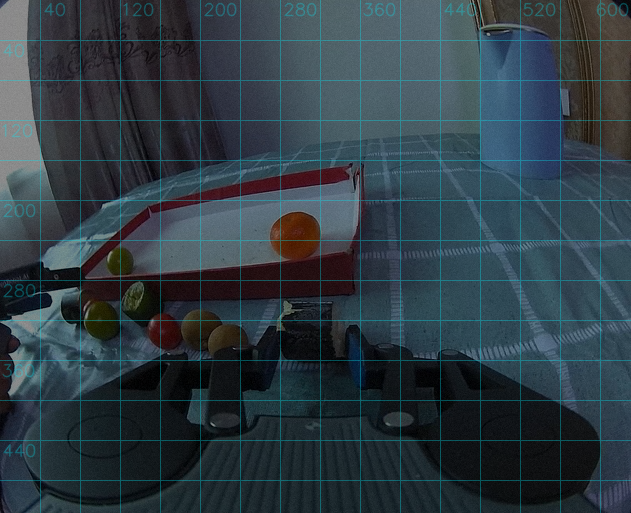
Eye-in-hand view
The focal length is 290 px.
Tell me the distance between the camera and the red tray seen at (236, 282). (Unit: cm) Around 21.0 centimetres
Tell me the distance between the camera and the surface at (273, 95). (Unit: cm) Around 112.9 centimetres
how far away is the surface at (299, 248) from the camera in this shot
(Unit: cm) Around 24.3 centimetres
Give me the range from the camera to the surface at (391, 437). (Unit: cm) Around 5.1 centimetres
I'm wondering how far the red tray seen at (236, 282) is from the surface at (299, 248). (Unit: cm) Around 6.1 centimetres
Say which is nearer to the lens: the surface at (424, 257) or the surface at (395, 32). The surface at (424, 257)
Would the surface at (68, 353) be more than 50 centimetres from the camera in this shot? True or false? False
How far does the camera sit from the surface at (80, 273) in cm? Around 22.3 centimetres
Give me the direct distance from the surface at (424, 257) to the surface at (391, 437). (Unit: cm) Around 19.1 centimetres
